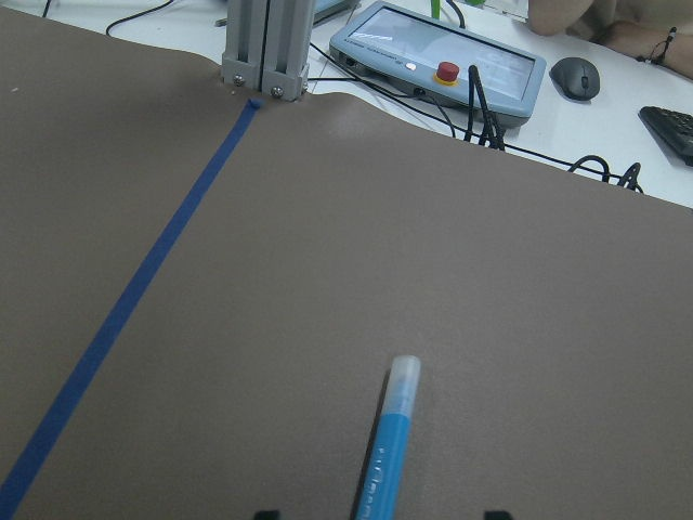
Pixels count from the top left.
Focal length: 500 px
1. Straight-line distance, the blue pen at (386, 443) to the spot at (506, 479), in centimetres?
7.1
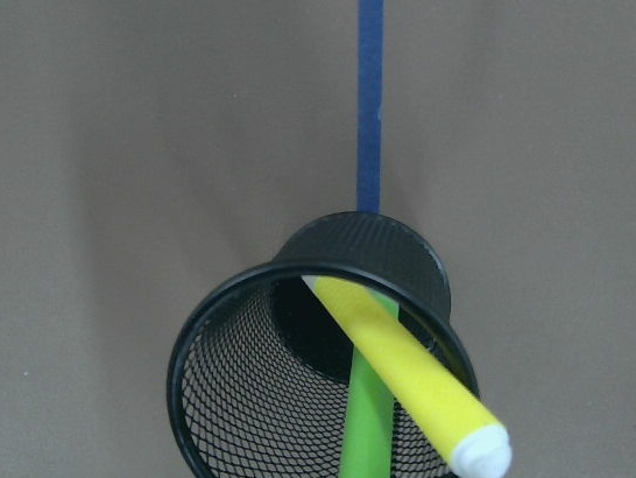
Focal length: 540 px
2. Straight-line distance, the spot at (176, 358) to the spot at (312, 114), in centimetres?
11.9
